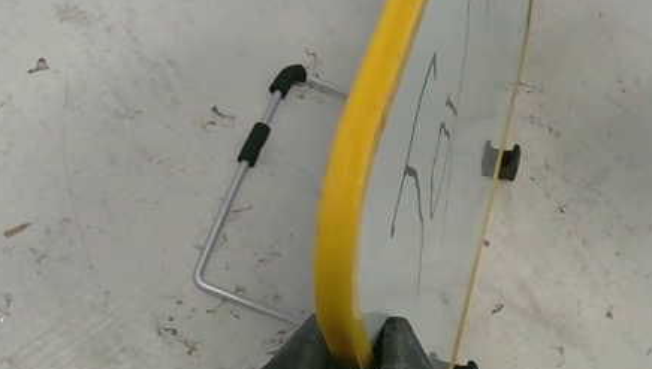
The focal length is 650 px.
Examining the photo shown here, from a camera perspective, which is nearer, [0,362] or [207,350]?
[0,362]

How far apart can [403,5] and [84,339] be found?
259 mm

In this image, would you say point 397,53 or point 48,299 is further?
point 48,299

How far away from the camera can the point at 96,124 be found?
359 millimetres

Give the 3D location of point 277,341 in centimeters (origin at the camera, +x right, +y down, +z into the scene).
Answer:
(-2.6, 8.4, 34.4)

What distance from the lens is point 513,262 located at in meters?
0.423

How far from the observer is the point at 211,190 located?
0.367m

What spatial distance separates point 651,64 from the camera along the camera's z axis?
0.564 meters

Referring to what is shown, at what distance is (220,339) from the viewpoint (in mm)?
334

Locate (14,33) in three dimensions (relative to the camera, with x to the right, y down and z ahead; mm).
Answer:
(-163, -78, 364)

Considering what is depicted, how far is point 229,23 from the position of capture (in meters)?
0.416

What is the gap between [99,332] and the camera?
1.036ft

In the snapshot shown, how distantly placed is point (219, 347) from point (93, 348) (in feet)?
0.196

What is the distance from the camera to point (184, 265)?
1.130 ft

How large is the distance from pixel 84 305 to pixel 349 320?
0.250 m

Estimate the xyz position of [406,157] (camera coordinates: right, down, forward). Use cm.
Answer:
(1.6, -0.5, 12.9)

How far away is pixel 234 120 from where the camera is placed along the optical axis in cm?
39.0

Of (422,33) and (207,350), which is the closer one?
(422,33)

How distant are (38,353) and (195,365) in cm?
7.2

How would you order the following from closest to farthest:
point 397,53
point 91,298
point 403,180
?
point 397,53 → point 403,180 → point 91,298

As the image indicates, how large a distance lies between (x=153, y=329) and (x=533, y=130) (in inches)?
12.05

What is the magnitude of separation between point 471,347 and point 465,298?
0.031 metres

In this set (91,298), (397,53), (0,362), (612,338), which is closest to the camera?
(397,53)
